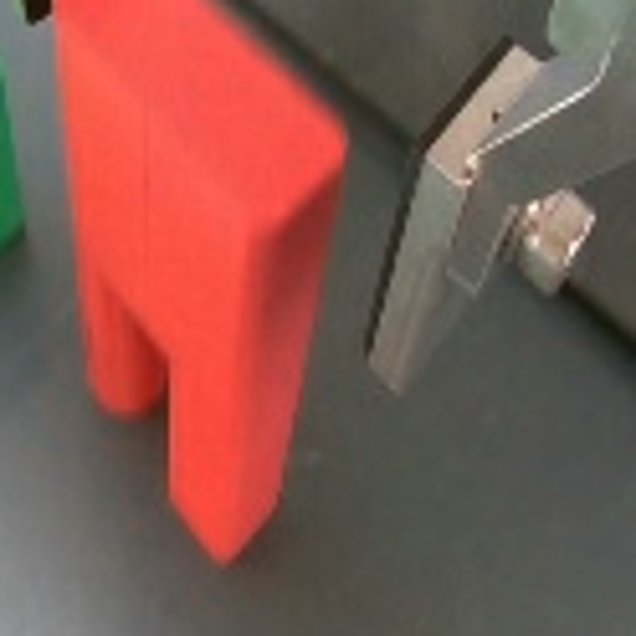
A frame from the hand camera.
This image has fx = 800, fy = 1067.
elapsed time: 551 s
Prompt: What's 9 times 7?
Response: 63

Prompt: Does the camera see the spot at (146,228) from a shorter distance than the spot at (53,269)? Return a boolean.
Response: True

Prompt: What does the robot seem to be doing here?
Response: Probably gripping or handling a red block

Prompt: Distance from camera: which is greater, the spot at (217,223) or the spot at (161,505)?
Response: The spot at (161,505).

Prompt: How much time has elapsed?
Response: 551 s

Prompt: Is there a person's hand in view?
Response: No, there's no hand in view.

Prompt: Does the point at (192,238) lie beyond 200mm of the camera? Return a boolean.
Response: False

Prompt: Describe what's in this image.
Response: A bright red block with two leg-like prongs, one ending in a point, stands over a dark grey surface beside a metal gripper finger with a bolt, with a bit of something green at the left edge.

